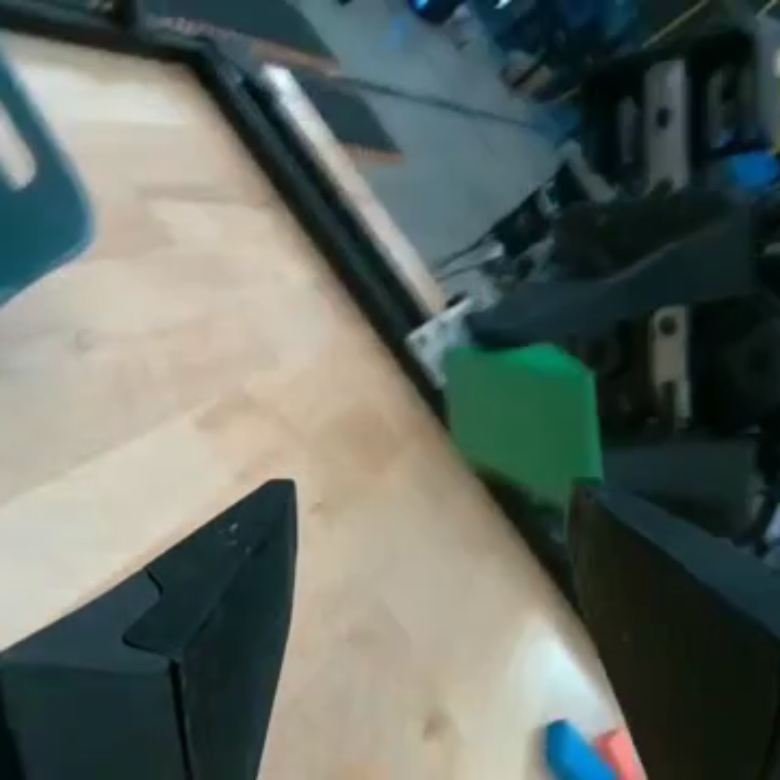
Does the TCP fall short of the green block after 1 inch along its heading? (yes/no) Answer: Yes.
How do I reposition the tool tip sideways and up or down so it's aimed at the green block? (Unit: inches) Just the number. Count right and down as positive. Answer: [1.0, -0.1]
